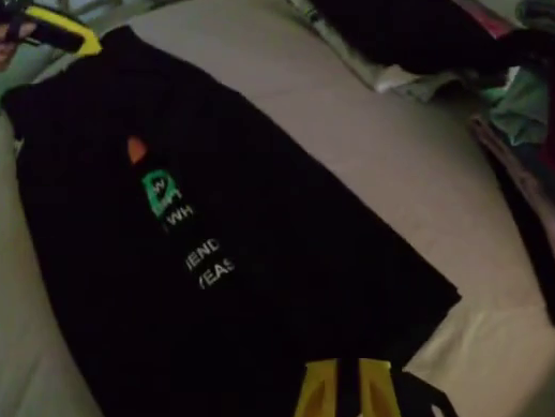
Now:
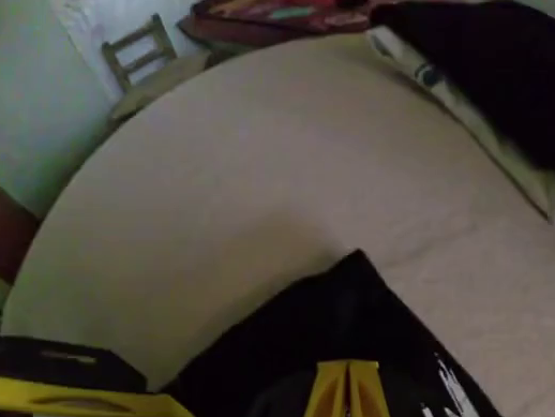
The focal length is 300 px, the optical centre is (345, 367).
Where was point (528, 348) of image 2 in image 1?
[339, 137]
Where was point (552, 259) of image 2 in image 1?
[369, 106]
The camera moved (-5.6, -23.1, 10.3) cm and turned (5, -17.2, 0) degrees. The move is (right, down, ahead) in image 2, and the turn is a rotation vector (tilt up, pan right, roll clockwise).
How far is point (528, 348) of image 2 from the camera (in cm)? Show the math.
In image 1: (339, 137)
Lens distortion: too large to triangulate
Depth by eye ≈ 20.6 cm
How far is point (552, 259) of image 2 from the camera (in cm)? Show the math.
In image 1: (369, 106)
Lens distortion: too large to triangulate
Depth by eye ≈ 22.3 cm
